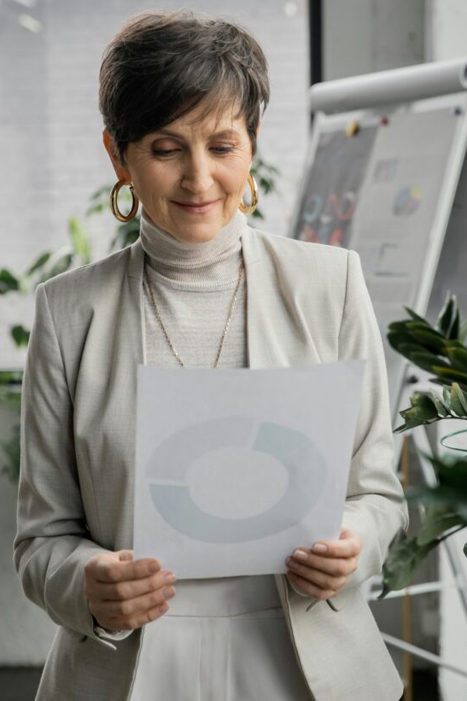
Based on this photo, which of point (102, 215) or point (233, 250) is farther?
point (102, 215)

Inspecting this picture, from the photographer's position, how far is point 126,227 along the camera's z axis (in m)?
2.85

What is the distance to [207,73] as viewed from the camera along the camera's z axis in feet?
3.30

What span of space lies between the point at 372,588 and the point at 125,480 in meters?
1.82

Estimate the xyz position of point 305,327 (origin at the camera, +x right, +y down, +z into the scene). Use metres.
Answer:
(0.09, -0.03, 1.10)

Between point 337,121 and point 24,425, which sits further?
point 337,121

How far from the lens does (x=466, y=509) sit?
42 cm

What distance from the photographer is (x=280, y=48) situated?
3295 mm

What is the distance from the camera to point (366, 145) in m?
2.41

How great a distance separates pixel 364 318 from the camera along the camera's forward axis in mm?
1119

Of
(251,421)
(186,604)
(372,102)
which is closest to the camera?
(251,421)

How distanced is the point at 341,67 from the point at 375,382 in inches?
88.3

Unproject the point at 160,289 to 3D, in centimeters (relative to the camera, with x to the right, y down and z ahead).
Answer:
(-9, -8, 114)

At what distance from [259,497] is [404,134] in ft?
5.29

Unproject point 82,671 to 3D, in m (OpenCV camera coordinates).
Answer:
(-0.18, 0.37, 1.07)

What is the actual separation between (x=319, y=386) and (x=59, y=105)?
2776mm

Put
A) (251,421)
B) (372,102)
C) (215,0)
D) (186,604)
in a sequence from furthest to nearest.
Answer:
(215,0) → (372,102) → (186,604) → (251,421)

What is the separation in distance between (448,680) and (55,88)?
2452mm

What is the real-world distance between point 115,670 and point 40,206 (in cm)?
264

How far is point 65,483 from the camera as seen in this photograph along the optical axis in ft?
3.62

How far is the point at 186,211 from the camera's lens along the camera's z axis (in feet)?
3.45

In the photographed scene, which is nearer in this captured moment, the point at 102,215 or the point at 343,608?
the point at 343,608

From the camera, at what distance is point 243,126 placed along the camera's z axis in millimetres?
1054
